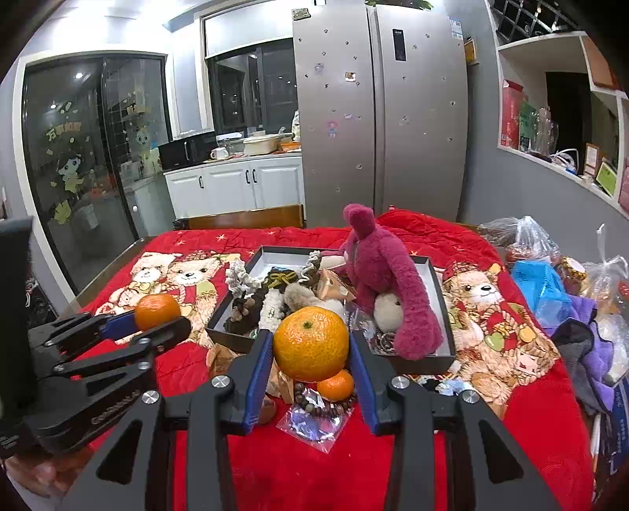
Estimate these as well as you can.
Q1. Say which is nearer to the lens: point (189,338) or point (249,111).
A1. point (189,338)

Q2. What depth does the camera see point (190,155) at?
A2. approximately 1.65 m

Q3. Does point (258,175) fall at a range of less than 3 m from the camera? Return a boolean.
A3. true

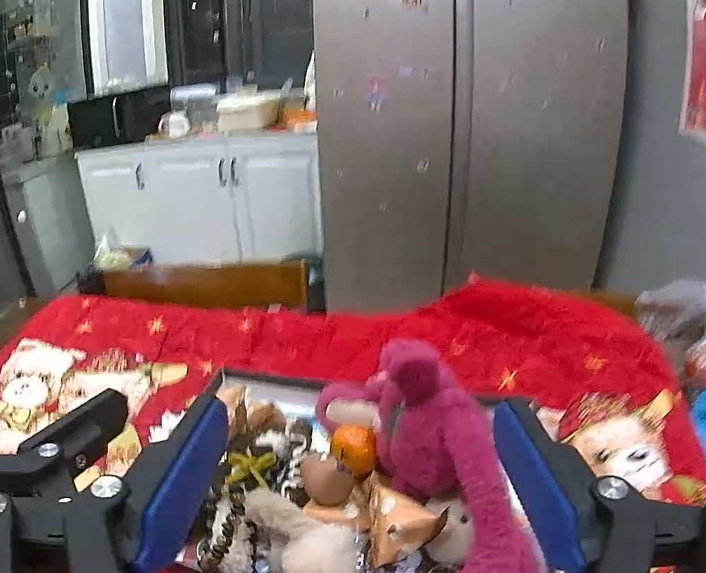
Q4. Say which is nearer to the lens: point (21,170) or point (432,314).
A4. point (432,314)

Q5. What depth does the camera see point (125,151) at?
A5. approximately 1.72 m

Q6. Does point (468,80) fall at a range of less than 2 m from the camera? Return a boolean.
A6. true

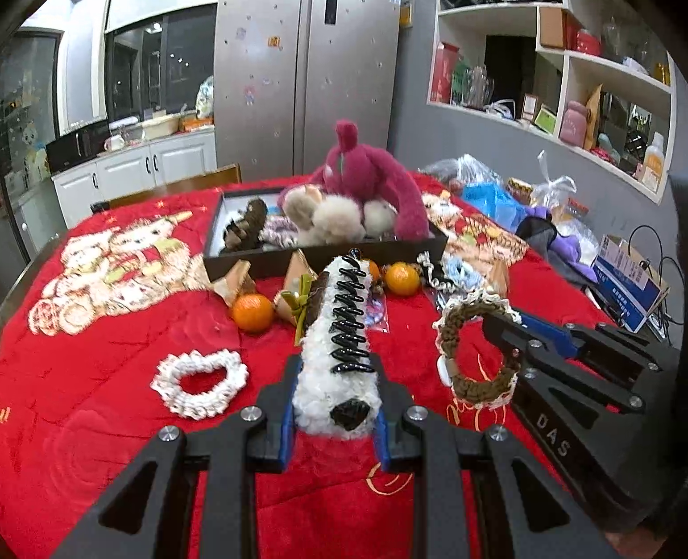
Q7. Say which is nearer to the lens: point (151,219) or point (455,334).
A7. point (455,334)

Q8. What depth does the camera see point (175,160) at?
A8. approximately 1.38 m

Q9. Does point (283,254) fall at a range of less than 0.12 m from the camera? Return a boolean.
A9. false

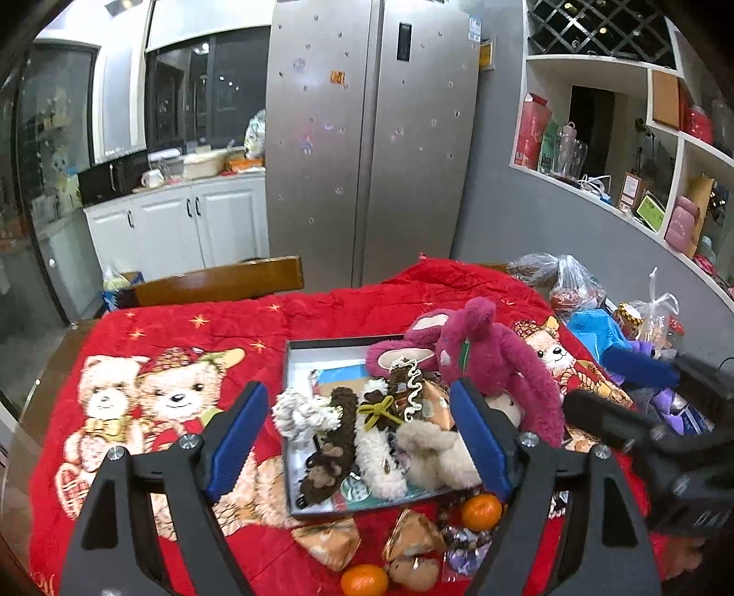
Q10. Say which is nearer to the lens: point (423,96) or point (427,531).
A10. point (427,531)

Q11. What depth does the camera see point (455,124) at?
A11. approximately 1.01 m

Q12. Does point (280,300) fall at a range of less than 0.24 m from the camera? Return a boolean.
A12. false

